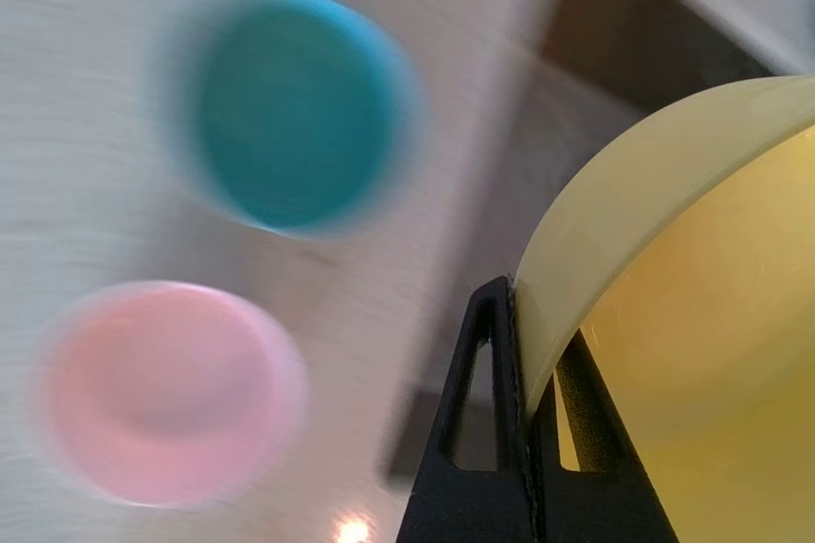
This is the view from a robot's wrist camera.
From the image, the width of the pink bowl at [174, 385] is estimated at 139 mm.
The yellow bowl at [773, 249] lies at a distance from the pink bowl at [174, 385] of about 301 mm.
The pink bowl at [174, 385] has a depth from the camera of 322 mm.
